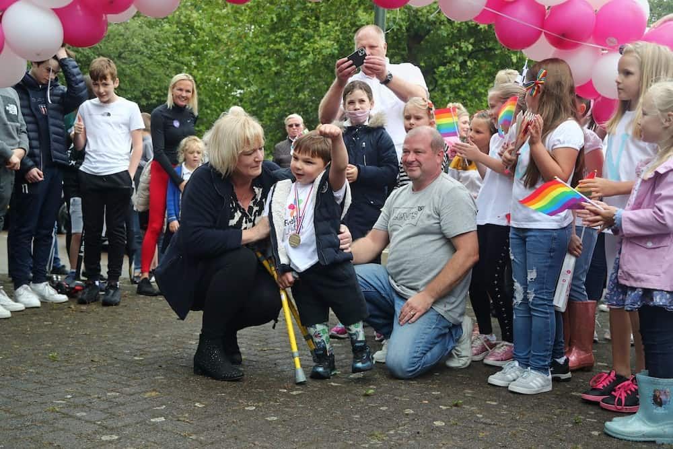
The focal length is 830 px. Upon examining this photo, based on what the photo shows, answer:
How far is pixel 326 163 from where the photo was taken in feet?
16.8

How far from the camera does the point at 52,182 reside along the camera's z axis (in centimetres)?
771

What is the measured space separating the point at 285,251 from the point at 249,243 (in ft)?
0.84

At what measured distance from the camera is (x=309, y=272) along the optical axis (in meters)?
5.09

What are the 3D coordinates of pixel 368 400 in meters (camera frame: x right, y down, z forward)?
(0.18, 0.99, 4.66)

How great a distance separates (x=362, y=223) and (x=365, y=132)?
2.24 feet

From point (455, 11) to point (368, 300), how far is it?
82.7 inches

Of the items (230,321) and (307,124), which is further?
(307,124)

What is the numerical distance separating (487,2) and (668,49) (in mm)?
1421

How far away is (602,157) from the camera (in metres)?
5.75

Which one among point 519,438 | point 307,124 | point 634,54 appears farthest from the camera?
point 307,124

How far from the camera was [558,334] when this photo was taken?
5.34 metres

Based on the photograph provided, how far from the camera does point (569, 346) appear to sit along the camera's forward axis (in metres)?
5.79

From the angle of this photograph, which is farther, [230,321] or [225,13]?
[225,13]

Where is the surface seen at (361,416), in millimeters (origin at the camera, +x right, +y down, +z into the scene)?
(132, 1003, 4352)

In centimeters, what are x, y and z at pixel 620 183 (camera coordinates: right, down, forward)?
(158, -23, 463)

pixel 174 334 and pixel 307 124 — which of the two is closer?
pixel 174 334

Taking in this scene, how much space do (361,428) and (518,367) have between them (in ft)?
4.70

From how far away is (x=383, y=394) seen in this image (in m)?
4.83

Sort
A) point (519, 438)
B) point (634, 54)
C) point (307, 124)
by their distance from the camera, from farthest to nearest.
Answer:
point (307, 124) → point (634, 54) → point (519, 438)

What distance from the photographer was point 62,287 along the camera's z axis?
8.30 meters

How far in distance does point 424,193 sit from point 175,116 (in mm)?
4061

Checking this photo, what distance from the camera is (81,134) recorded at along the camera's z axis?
8070 millimetres
